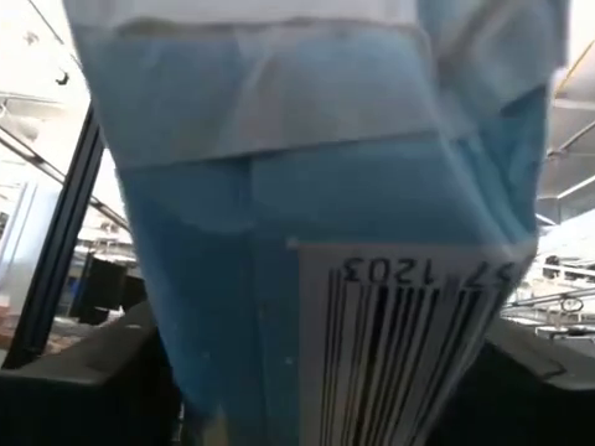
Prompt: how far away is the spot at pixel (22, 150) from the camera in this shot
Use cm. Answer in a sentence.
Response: The image puts the spot at pixel (22, 150) at a depth of 347.6 centimeters.

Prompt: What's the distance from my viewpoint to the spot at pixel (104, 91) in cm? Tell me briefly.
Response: The depth of the spot at pixel (104, 91) is 5.2 centimeters.

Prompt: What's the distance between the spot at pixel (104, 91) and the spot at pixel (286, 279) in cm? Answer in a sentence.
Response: The actual distance between the spot at pixel (104, 91) and the spot at pixel (286, 279) is close to 3.7 centimeters.

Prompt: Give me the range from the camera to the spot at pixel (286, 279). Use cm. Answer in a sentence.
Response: From the viewpoint of this photo, the spot at pixel (286, 279) is 6.1 centimeters away.

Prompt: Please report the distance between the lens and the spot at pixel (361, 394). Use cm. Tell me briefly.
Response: The depth of the spot at pixel (361, 394) is 7.0 centimeters.

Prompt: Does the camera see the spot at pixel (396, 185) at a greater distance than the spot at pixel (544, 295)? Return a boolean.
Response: false

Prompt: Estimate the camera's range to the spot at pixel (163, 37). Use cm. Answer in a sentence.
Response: In camera coordinates, the spot at pixel (163, 37) has a depth of 5.2 centimeters.

